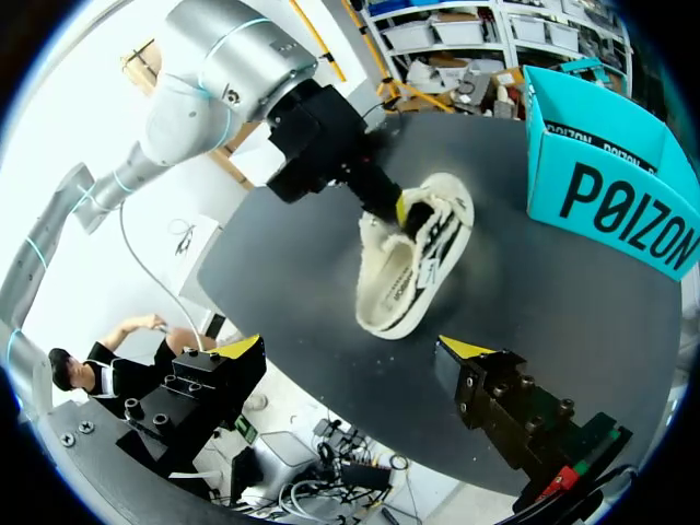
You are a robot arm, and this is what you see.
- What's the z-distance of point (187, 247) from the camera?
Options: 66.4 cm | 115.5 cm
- 115.5 cm
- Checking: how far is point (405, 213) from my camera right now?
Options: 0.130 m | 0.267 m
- 0.267 m
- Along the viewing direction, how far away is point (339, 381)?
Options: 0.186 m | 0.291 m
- 0.291 m
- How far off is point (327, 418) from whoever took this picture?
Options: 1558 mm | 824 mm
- 824 mm
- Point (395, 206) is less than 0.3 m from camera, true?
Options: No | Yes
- Yes
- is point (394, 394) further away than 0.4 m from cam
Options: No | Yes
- No
